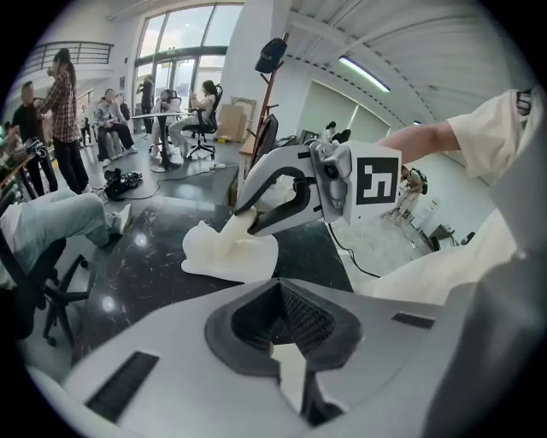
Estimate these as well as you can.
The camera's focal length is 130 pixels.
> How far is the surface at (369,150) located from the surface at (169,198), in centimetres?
roughly 43.3 cm
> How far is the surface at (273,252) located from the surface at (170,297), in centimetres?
roughly 18.0 cm
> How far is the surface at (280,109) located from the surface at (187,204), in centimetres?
roughly 406.8 cm
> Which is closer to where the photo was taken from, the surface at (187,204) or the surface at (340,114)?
the surface at (187,204)
